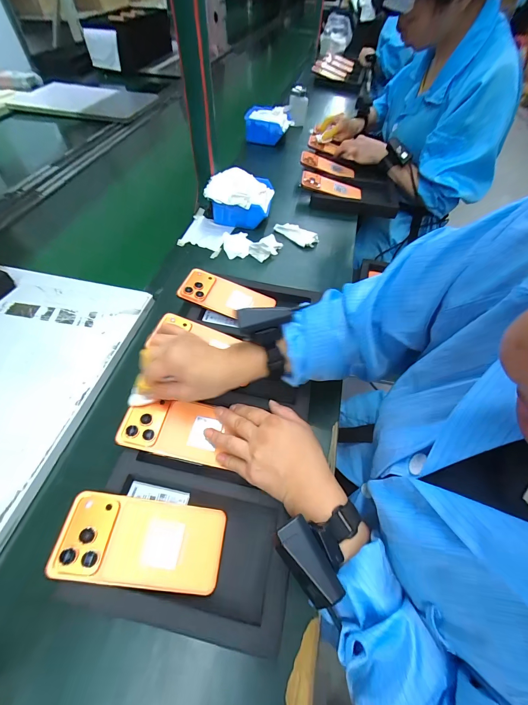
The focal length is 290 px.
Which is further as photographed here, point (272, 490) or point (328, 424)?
point (328, 424)

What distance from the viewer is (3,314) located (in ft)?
1.614

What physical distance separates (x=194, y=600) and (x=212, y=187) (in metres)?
0.693

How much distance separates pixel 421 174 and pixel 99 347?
0.875 meters

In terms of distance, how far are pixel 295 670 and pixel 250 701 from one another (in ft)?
0.152

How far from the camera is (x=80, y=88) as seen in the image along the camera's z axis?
1110 millimetres

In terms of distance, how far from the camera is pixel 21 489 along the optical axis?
33.8cm

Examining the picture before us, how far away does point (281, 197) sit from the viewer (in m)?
0.849

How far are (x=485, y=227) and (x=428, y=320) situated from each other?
0.291 ft

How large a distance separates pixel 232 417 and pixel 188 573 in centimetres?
16.6

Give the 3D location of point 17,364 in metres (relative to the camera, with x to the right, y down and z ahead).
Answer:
(-0.361, 0.018, 0.430)

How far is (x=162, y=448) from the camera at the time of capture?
0.359m

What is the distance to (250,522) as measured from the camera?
33.4 centimetres

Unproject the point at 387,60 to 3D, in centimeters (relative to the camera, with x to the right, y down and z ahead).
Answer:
(62.2, -146.5, 147.7)

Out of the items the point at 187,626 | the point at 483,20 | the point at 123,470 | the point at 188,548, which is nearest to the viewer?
the point at 187,626

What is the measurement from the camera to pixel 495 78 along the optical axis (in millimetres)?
635

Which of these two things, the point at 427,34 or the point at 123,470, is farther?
the point at 427,34

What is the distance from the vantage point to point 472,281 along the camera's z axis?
241mm

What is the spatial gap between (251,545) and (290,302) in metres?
0.386

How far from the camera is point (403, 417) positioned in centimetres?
28.2

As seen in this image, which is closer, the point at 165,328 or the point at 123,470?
the point at 123,470

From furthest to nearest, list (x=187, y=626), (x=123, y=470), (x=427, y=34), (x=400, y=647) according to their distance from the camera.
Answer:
(x=427, y=34), (x=123, y=470), (x=187, y=626), (x=400, y=647)

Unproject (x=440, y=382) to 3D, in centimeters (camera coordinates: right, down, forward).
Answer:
(15.7, 2.7, 26.1)
